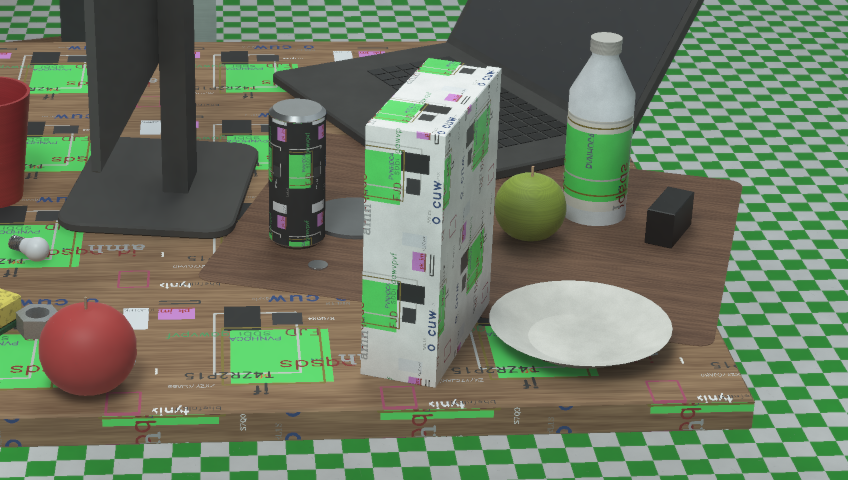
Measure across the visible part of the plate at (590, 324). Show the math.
Real span ≈ 15.6 cm
Opposite edges: (489, 319), (671, 329)
Span in pixels = √((671 - 489)² + (329 - 319)²) = 182 px
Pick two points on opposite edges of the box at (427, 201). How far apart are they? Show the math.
Real span ≈ 27.5 cm
Opposite edges: (418, 384), (435, 59)
Span in pixels = √((435 - 418)² + (384 - 59)²) = 325 px
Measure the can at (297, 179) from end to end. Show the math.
Real span ≈ 14.0 cm
Opposite edges: (297, 99), (297, 248)
Span in pixels = 248 - 99 = 149 px
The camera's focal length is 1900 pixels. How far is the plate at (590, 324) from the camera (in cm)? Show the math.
Depth = focal length × real span / span in pixels = 1900 × 15.6 / 182 = 162.9 cm
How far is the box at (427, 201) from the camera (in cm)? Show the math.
Depth = focal length × real span / span in pixels = 1900 × 27.5 / 325 = 160.8 cm
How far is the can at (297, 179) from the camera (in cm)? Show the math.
Depth = focal length × real span / span in pixels = 1900 × 14.0 / 149 = 178.5 cm
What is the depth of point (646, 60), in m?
2.022
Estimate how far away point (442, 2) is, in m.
4.539
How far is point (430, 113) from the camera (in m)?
1.499
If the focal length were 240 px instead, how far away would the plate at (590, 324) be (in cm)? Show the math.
Depth = focal length × real span / span in pixels = 240 × 15.6 / 182 = 20.6 cm
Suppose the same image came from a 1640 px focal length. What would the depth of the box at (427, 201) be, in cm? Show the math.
Depth = focal length × real span / span in pixels = 1640 × 27.5 / 325 = 138.8 cm
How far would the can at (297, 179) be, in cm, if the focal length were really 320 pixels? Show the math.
Depth = focal length × real span / span in pixels = 320 × 14.0 / 149 = 30.1 cm
